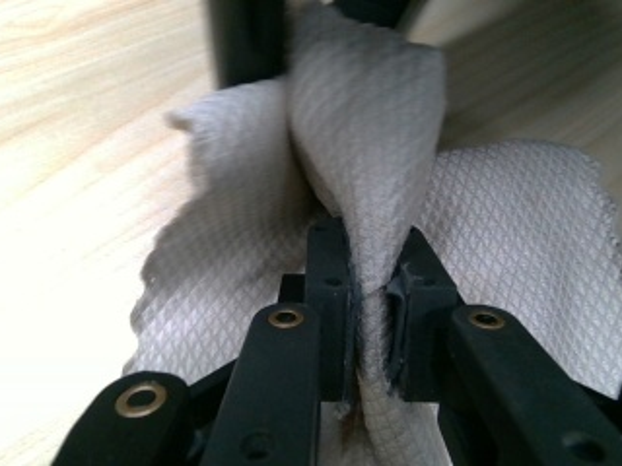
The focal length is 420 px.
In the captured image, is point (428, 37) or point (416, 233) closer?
point (416, 233)

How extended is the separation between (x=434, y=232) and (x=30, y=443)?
11.1cm

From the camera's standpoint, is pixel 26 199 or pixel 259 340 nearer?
pixel 259 340

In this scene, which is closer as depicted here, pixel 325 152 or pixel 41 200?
pixel 325 152

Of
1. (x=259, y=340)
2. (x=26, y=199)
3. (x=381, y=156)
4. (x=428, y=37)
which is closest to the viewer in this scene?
(x=259, y=340)

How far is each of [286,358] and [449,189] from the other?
6.7cm

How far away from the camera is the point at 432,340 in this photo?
2.96 inches

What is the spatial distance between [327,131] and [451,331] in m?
0.048

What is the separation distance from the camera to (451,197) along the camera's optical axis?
0.347ft

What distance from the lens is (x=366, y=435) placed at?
3.41 inches

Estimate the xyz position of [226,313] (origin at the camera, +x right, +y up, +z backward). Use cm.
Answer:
(-1.9, -1.9, -9.9)

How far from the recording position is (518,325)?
6.6cm

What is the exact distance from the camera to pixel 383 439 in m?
0.081

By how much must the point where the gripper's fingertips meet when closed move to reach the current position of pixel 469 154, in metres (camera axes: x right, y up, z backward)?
(0.030, 0.029, -0.001)

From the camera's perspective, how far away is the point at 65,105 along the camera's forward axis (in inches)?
5.83

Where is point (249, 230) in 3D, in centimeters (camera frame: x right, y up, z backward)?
(-1.5, 0.1, -10.7)

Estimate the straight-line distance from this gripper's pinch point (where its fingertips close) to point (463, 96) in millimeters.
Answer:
92

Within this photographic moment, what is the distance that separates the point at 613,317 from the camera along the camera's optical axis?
0.096m

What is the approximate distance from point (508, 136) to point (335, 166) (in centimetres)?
9.8

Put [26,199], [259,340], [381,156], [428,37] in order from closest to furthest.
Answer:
[259,340], [381,156], [26,199], [428,37]

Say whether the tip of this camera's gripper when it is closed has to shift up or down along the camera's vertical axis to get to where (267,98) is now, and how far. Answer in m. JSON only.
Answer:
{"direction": "up", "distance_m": 0.039}

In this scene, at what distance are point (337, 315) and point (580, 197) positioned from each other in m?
0.077

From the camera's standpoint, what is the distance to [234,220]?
4.16 inches

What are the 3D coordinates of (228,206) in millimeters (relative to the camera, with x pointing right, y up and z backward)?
(-20, 6, -104)

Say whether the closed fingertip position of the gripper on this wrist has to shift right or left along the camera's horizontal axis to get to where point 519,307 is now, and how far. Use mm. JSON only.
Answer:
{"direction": "right", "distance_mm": 36}

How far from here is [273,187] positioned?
10.5 centimetres

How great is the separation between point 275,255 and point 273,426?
61 mm
